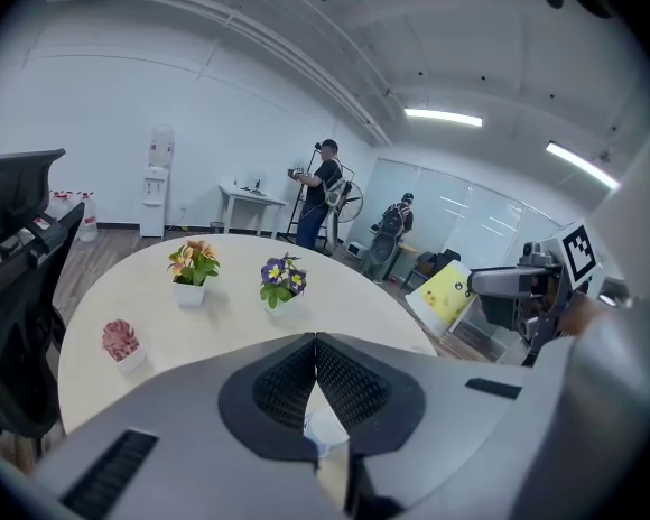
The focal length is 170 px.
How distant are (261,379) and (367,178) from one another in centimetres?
463.8

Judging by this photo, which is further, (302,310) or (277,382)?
(302,310)

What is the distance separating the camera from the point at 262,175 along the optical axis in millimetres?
2354

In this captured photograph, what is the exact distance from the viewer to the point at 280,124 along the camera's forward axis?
83.39 inches

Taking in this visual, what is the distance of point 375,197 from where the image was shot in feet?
12.141

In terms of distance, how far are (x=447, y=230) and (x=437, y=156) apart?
1.534 m

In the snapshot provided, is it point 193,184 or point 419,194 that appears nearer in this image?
point 193,184

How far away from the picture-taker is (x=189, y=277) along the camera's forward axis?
0.267 metres

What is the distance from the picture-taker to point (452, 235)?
277.4cm

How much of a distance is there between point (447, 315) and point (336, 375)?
172mm

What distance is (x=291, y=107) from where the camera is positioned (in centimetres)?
205.8

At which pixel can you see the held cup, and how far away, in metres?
(446,293), 0.180 metres

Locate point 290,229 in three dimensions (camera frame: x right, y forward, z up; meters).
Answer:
(-0.650, 3.147, 0.590)

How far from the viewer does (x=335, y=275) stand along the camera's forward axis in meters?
0.734

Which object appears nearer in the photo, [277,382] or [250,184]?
[277,382]

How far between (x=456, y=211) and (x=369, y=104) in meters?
2.701

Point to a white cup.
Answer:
(323, 430)

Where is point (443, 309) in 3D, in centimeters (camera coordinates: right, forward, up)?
(14.1, 17.9, -6.0)

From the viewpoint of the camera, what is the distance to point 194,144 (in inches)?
58.65
